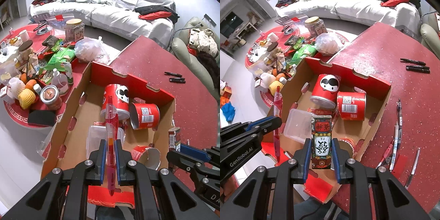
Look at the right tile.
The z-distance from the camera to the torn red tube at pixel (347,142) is 19.8 cm.
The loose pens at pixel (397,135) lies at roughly 23.1 cm from the camera.
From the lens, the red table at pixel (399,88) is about 26.4 cm away.
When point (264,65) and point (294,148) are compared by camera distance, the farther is point (264,65).
